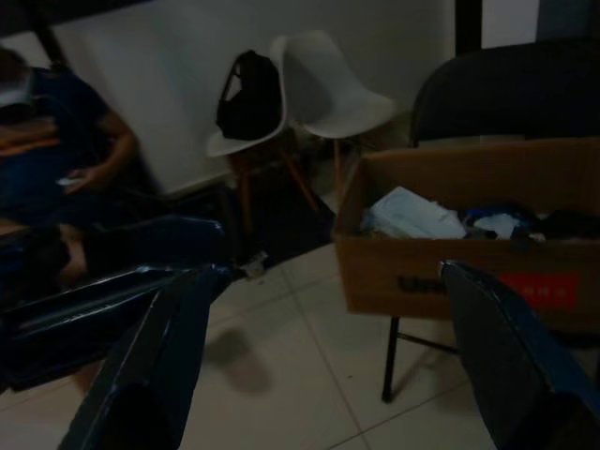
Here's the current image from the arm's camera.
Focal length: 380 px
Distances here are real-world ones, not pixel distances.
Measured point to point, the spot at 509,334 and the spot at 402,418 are 88.5 centimetres apart.
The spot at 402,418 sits 83.5 centimetres from the camera.
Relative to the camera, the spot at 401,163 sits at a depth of 76.2 centimetres.
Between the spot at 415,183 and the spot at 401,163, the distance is 4.9 centimetres.
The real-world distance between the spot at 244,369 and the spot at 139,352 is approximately 105.5 centimetres.
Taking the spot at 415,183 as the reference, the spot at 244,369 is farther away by 27.7 centimetres.
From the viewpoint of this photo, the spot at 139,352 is 7.0 centimetres away.
